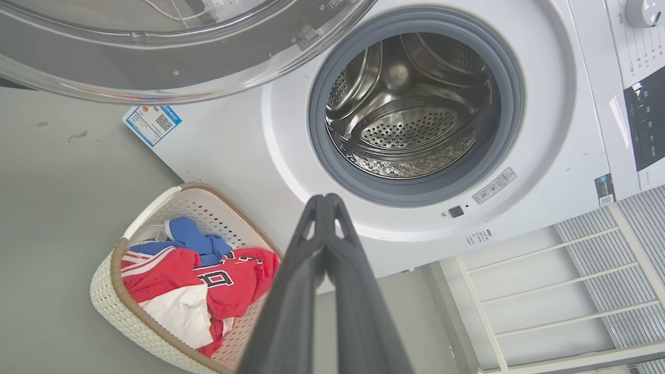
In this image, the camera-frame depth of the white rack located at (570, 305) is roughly 156.1 cm.
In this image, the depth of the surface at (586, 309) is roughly 151.1 cm.
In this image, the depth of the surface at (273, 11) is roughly 26.0 cm.
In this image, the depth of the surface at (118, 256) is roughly 32.6 cm.
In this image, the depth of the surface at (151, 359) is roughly 43.8 cm.
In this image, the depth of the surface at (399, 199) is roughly 54.2 cm.
